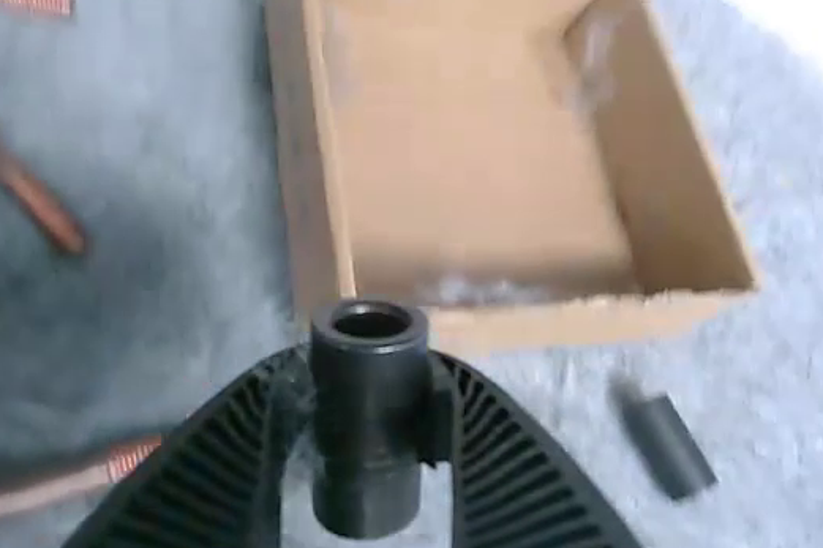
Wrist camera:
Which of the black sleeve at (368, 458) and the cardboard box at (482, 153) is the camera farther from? The cardboard box
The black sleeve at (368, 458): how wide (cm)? Roughly 2.2 cm
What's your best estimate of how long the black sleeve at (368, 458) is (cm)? Roughly 3.9 cm
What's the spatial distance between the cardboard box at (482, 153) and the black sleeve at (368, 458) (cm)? Roughly 19.7 cm
